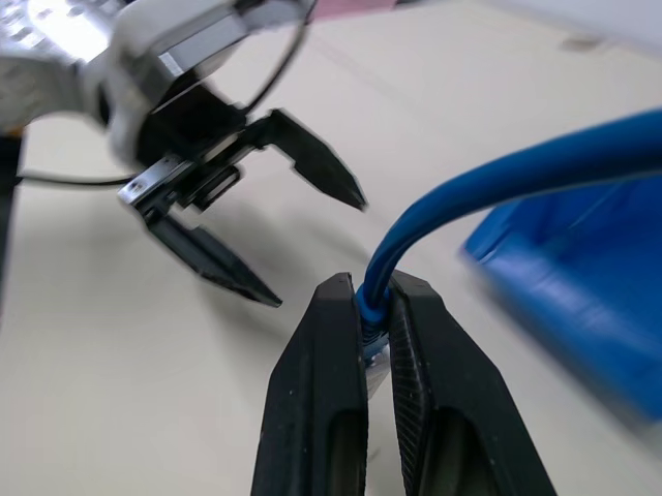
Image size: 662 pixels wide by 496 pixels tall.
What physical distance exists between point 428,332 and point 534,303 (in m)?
0.164

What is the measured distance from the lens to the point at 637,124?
44mm

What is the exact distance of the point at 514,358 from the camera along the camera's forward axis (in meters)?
0.226

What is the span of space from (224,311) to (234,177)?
0.083 metres

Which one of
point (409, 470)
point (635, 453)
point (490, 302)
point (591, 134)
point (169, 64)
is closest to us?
point (591, 134)

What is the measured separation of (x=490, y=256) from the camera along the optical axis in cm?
22.6

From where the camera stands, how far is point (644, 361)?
0.597ft

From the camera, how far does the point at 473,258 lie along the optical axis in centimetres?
22.9

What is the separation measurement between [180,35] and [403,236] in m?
0.118

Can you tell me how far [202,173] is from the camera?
0.200 meters

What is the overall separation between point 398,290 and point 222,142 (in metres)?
0.150

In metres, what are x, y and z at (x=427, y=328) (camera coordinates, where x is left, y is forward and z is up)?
(-0.018, 0.071, -0.014)

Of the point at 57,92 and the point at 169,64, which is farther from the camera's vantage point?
the point at 57,92

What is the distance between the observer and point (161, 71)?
0.459ft

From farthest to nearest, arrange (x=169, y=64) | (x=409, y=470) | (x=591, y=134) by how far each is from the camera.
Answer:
1. (x=169, y=64)
2. (x=409, y=470)
3. (x=591, y=134)

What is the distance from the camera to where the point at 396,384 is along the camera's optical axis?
0.245 ft

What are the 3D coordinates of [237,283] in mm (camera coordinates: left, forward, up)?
(40, 186, -16)

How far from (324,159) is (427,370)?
178 mm

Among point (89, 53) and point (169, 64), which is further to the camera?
point (89, 53)

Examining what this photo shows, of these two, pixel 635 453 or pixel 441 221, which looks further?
pixel 635 453

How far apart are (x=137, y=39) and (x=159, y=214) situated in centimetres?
7.6

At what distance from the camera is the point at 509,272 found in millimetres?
218

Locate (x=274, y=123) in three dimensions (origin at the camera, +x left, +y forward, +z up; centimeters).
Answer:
(2.9, 22.9, 7.0)
